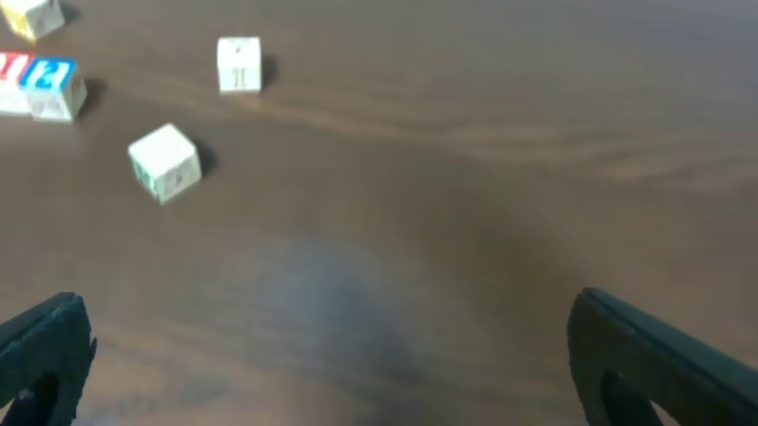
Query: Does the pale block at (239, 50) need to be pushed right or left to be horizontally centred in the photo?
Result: Right.
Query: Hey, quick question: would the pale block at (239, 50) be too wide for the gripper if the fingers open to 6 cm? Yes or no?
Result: No.
